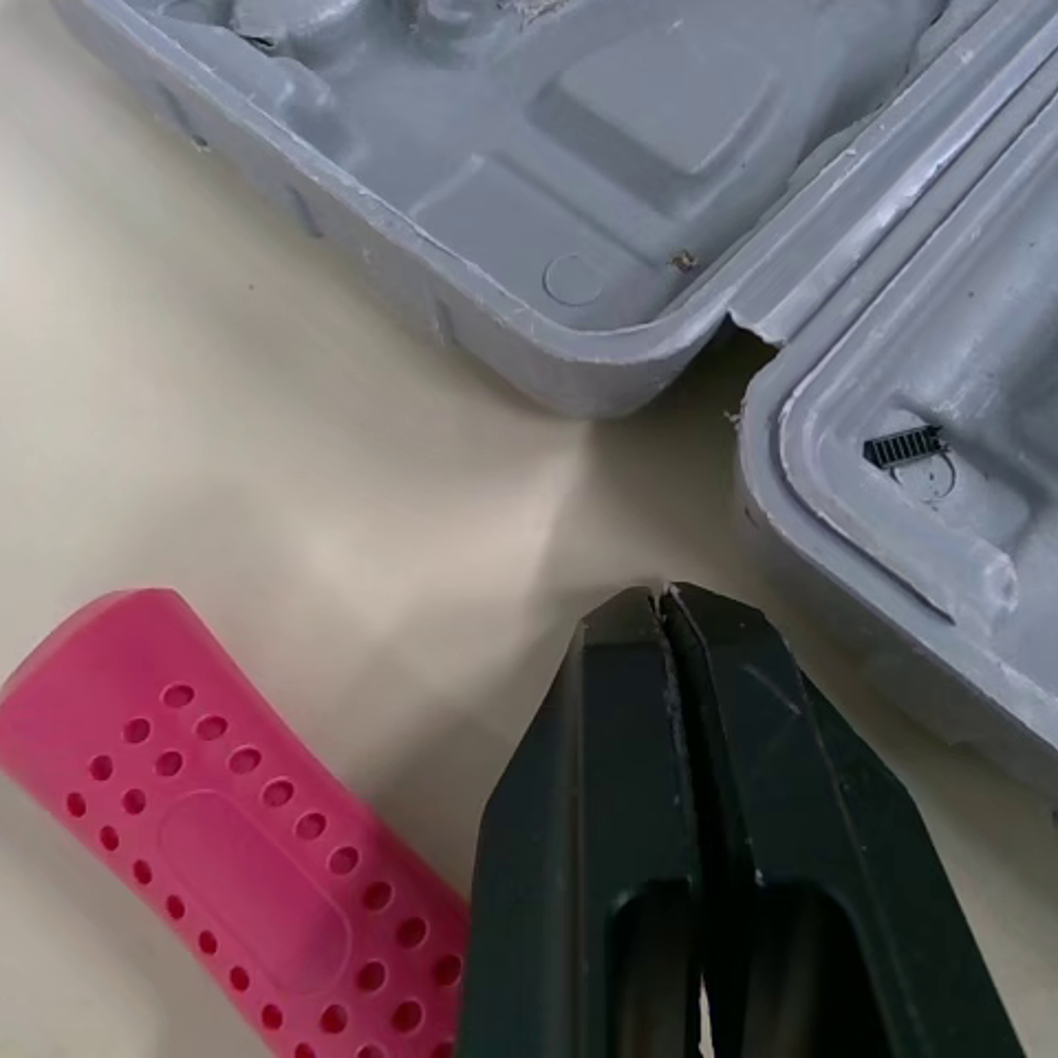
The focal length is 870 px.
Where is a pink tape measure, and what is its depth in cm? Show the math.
Position in the image: (128, 721)
Edge pixels: (167, 925), (326, 772)
Size in the image = √((326 − 167)² + (925 − 772)²) = 221 px
Actual size ≈ 2.1 cm
Depth = focal length × actual size ÷ size in the image = 870 × 2.1 ÷ 221 = 8.3 cm
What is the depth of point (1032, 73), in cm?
10.8
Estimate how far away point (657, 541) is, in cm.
10.5
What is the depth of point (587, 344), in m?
0.091
